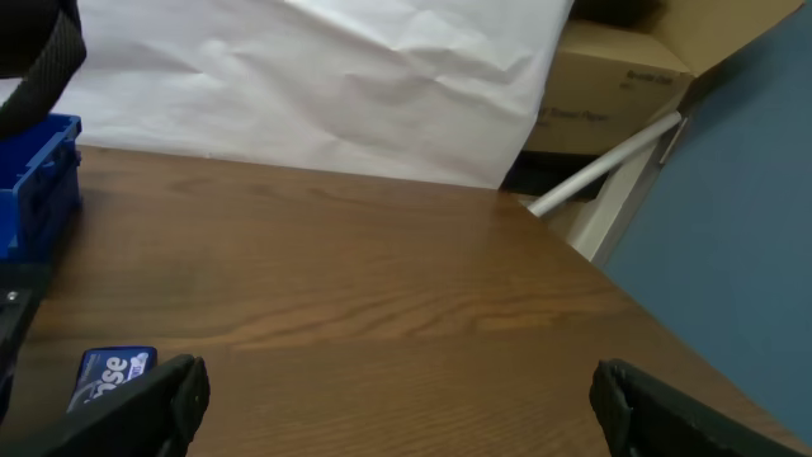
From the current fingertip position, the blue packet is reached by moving 177 mm to the left, 113 mm down and 102 mm forward.
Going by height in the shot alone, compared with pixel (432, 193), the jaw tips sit lower.
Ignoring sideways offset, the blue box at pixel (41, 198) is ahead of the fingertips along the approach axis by 206 mm.
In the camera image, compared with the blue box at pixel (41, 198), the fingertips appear lower.
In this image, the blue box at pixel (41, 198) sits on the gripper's left.
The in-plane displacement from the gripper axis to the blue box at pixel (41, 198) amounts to 276 mm to the left and 51 mm down.
